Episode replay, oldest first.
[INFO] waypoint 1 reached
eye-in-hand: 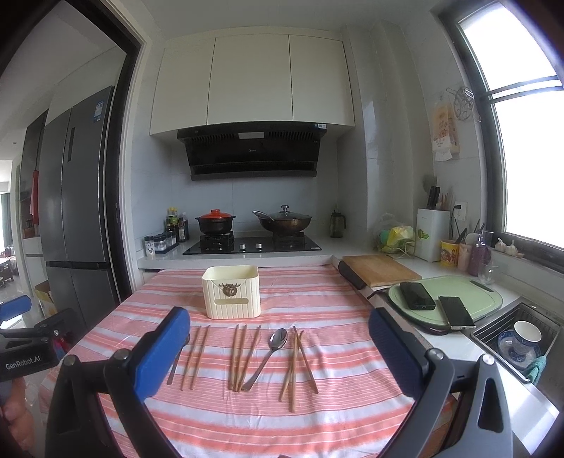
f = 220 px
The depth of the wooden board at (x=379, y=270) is 0.740 metres.
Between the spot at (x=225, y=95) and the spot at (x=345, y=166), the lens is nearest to the spot at (x=225, y=95).
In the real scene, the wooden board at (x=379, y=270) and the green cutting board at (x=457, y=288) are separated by 0.310 metres, point to point.
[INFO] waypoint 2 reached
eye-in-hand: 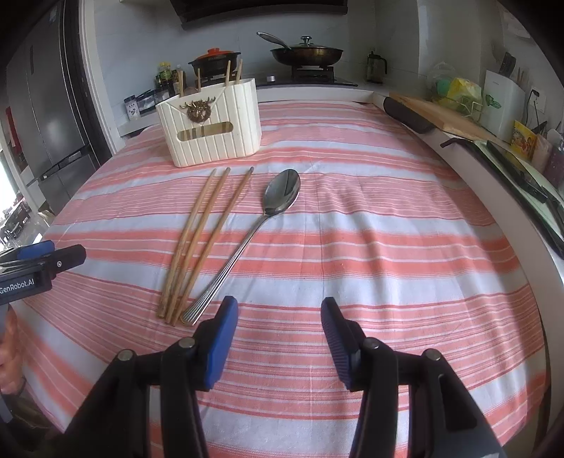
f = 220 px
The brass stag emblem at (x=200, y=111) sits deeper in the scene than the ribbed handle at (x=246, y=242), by 0.063 metres.
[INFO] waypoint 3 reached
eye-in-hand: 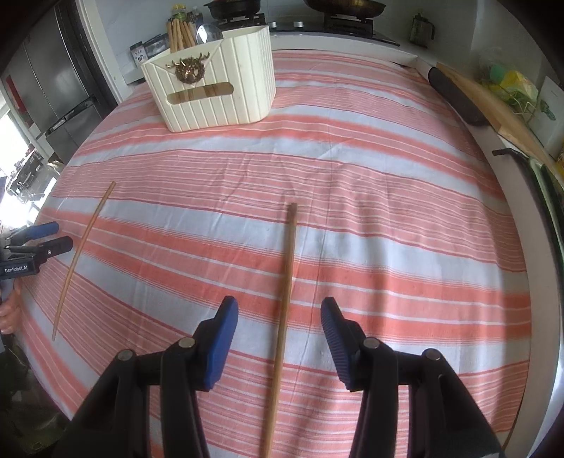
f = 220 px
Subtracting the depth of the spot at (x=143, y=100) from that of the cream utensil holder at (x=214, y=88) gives -0.165 metres.
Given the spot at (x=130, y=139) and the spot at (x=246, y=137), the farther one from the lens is the spot at (x=130, y=139).
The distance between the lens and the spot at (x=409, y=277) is 0.151 metres.
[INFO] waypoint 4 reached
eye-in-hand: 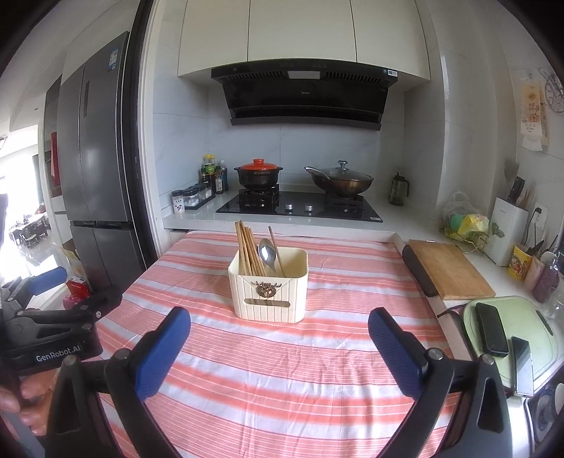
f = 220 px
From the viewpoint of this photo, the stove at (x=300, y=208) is 1.013 metres away.
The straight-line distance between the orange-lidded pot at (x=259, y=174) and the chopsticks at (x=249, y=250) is 0.613 metres.
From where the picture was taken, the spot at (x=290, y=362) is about 0.368 metres away.
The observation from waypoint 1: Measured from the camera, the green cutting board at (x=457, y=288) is 0.510 metres away.
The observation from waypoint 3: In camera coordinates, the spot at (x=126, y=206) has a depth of 0.211 metres.
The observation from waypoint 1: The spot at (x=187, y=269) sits 1.009 metres from the camera.
